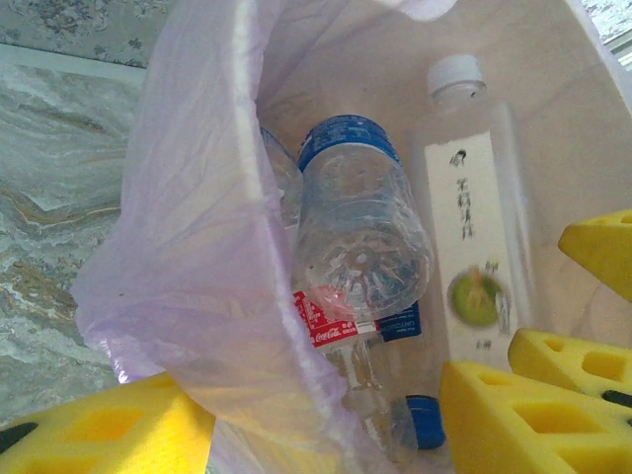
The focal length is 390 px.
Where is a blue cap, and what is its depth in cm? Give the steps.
Position in the image: (425, 407)
Endpoints: (421, 396), (434, 449)
Span in pixels = sqrt((434 - 421)**2 + (449 - 396)**2) = 55 px
Actual span ~ 3.2 cm
Depth = focal length * actual span / span in pixels = 390 * 3.2 / 55 = 22.7 cm
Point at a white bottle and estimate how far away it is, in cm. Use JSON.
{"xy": [468, 192], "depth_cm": 19.8}
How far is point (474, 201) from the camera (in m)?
0.20
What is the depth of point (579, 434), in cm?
5.9
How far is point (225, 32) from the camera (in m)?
0.07
